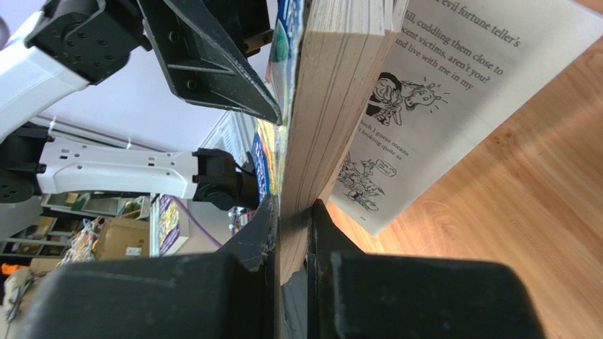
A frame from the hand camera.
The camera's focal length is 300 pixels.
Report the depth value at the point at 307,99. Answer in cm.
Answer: 9.0 cm
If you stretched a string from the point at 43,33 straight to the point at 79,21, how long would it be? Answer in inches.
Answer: 1.2 in
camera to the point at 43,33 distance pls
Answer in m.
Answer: 0.238 m
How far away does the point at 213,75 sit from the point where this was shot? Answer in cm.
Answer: 17.7 cm
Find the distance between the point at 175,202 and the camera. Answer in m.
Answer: 0.799 m
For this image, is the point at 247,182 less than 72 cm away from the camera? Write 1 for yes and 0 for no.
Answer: 1
